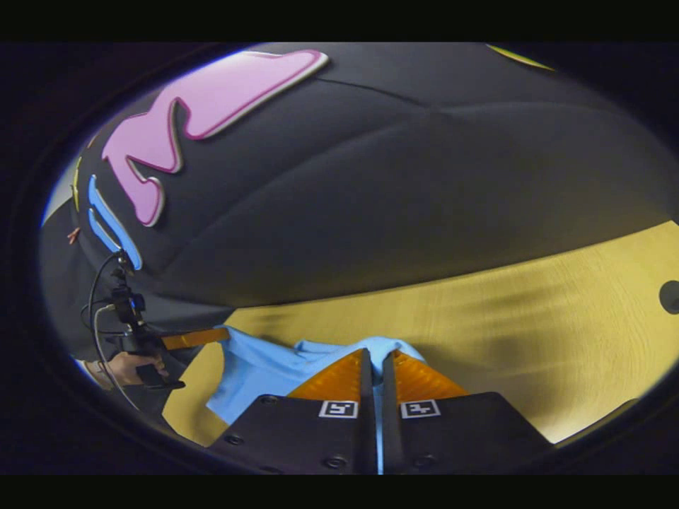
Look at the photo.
Depth-wise, of the table at pixel <522, 332> and the shirt at pixel <260, 375>, the nearer is the table.
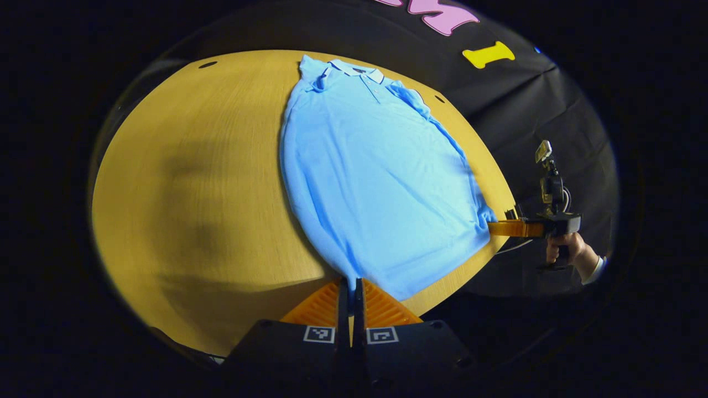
Depth-wise, of the point at <265, 275> and the light blue polo shirt at pixel <376, 182>, the nearer is the point at <265, 275>.
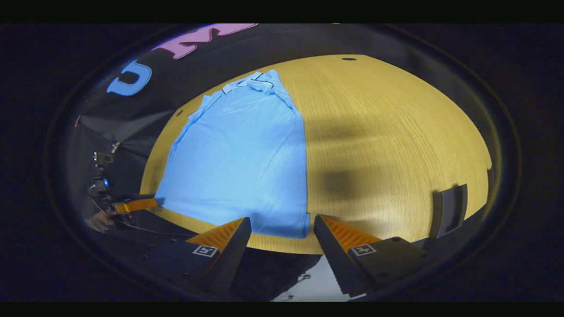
Depth-wise, of the point at <222, 251> and the point at <177, 108>, the nearer is the point at <222, 251>.
